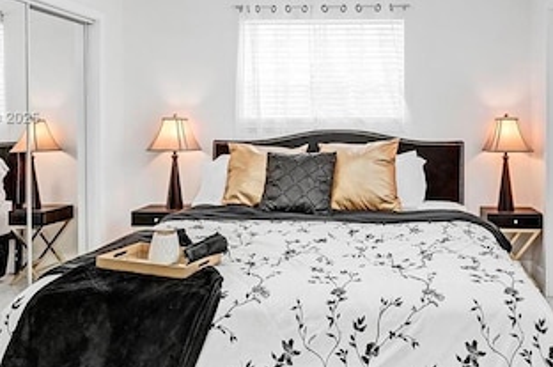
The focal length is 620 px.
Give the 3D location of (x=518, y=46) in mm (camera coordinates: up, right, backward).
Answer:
(1050, 1867, -4458)

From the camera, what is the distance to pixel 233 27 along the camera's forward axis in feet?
16.2

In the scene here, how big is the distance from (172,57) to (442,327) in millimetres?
3590

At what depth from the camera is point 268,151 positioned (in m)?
4.25

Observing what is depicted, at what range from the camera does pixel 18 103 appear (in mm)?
3936

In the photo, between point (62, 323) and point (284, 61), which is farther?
point (284, 61)

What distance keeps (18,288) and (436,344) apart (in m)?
2.84

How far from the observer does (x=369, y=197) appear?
3.81 m

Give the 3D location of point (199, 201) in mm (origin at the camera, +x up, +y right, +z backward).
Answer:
(-107, -497, -4345)

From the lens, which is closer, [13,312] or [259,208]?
[13,312]

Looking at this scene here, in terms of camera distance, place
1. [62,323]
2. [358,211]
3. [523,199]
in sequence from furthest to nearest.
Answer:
[523,199] > [358,211] > [62,323]

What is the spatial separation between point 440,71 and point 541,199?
123cm

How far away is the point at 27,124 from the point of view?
13.3ft

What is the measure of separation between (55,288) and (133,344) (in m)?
0.39

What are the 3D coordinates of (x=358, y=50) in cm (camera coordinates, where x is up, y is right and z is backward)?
(104, 65, -469)

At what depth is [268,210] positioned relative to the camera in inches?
151

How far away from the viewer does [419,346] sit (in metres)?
2.12

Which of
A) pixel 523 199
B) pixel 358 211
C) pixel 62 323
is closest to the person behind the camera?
pixel 62 323

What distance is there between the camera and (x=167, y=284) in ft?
7.78

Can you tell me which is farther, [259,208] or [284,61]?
[284,61]

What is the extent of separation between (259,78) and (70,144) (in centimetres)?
143

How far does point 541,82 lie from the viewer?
162 inches

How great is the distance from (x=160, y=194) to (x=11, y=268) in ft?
4.66
